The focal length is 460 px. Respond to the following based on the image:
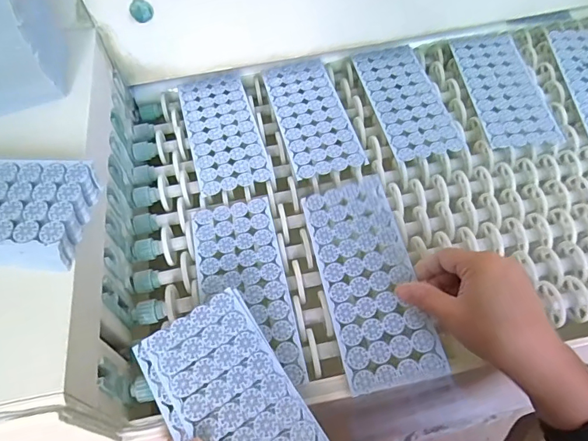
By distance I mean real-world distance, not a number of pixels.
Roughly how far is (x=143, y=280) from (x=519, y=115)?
0.445m

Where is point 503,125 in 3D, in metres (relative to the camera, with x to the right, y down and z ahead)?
(0.234, -0.107, 0.513)

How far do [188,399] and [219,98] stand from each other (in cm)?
36.8

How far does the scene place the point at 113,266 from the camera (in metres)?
0.409

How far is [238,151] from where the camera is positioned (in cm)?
51.2

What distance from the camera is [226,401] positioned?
33.1 cm

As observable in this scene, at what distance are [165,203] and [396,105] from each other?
28.9 cm

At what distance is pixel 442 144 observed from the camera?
0.501 m

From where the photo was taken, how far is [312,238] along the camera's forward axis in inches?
17.10

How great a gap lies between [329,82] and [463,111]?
6.48 inches

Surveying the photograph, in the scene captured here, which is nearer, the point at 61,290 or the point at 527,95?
the point at 61,290

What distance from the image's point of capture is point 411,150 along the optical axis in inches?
19.59

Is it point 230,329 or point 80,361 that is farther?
point 230,329

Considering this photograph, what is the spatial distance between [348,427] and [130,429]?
97.8 centimetres

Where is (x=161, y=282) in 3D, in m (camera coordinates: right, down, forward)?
(-0.130, 0.061, 0.449)

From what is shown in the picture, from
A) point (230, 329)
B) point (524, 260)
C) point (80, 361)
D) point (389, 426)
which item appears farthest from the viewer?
point (389, 426)

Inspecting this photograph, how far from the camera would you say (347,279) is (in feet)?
1.331

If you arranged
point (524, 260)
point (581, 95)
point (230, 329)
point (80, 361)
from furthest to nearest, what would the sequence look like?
point (581, 95) > point (524, 260) > point (230, 329) > point (80, 361)

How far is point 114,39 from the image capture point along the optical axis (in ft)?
1.706

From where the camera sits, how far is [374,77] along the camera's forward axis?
57.5 cm

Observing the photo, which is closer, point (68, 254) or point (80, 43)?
point (68, 254)

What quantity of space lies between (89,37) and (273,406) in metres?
0.424

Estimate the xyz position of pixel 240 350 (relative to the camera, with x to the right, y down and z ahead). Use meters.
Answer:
(-0.041, 0.099, 0.350)
